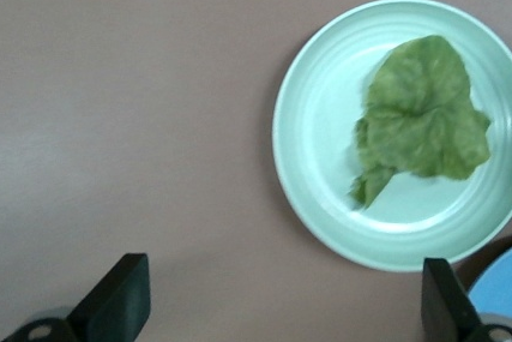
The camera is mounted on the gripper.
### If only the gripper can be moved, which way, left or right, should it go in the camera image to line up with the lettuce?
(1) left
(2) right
2

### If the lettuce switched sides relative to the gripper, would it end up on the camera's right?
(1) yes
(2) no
2

